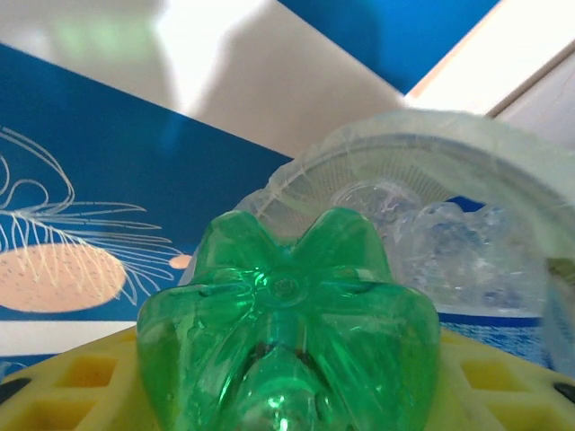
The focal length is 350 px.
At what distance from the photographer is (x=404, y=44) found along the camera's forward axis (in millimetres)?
325

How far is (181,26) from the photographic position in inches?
10.18

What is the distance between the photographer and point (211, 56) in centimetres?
28.3

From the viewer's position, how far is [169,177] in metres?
0.37

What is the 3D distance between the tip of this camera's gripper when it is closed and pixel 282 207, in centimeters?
17.3

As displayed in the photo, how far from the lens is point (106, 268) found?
463 mm

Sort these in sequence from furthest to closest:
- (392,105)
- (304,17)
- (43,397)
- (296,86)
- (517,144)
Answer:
(392,105)
(296,86)
(304,17)
(517,144)
(43,397)

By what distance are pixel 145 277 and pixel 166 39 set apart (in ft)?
1.15

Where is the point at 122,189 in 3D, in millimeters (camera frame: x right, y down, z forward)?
(-169, -28, 365)

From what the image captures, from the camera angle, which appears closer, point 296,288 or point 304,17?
point 296,288

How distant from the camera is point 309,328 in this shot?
0.06 meters

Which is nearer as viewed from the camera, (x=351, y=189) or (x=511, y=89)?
(x=351, y=189)

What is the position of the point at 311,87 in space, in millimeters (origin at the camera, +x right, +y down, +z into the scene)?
(24, -121, 333)

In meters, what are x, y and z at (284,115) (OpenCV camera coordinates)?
(-0.001, -0.099, 0.350)

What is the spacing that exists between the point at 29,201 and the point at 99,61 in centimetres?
17.2

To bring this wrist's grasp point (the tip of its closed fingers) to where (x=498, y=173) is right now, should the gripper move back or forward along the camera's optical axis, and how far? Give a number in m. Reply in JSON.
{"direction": "forward", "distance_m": 0.058}

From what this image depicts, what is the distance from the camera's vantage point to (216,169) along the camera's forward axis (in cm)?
38.1

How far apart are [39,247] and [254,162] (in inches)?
10.32

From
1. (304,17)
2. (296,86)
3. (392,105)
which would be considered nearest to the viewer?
(304,17)

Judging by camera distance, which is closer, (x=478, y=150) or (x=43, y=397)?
(x=43, y=397)

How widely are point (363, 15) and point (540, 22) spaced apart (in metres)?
0.20

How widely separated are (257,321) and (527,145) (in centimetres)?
13.5

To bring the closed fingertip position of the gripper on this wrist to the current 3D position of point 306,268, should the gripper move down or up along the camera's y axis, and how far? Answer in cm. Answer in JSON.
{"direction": "up", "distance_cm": 2.3}

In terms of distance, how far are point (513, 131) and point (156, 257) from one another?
1.434ft

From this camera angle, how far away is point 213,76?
0.30 metres

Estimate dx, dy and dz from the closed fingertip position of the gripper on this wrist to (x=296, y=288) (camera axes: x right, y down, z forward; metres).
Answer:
(0.001, -0.020, -0.027)

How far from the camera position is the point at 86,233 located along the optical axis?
1.315 feet
